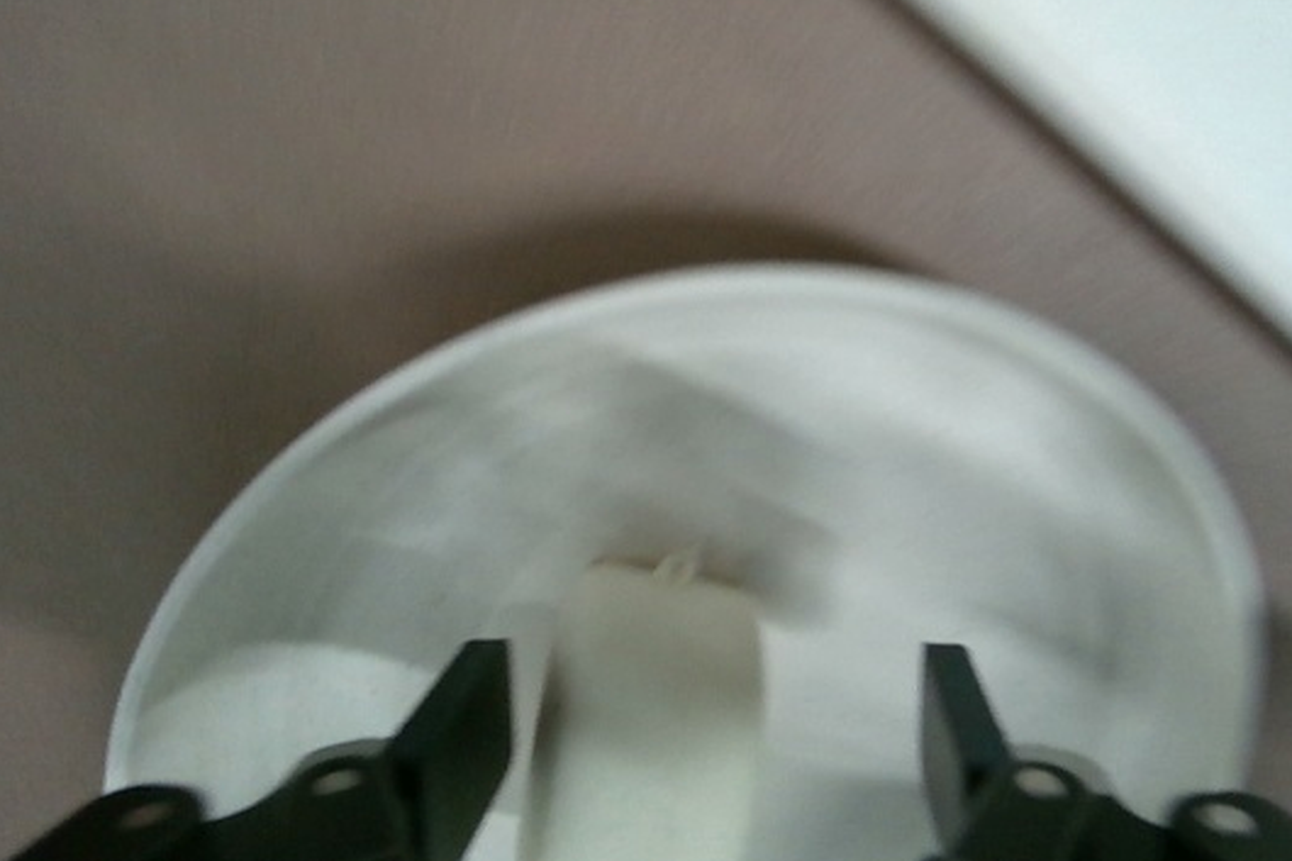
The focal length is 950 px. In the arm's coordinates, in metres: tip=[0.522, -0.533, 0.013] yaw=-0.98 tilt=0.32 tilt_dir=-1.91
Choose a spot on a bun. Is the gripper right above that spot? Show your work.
Bun: pixel (644, 742)
Going straight down, the gripper lands at: (713, 719)
Error right in the image ≈ -0.012 m
Error up in the image ≈ 0.016 m (measured in the arm's xy plane; from this camera angle, the point appears below the landing spot)
Image right, in the arm's axes = (cos(yaw), sin(yaw)) = (cos(-0.98), sin(-0.98)) = (0.557, -0.830)
Image up, in the arm's axes = (-sin(yaw), cos(yaw)) = (0.830, 0.557)
Move = error right × image right + error up × image up = -0.012 × (0.557, -0.830) + 0.016 × (0.830, 0.557) = (0.007, 0.019) m
New position = tip + move = (0.522, -0.533) + (0.007, 0.019) = (0.529, -0.514) m
Length of the move = √(0.007² + 0.019²) = 0.02025 m
Lined up (within 0.02 m)? 0.02025 ≥ 0.02, so no
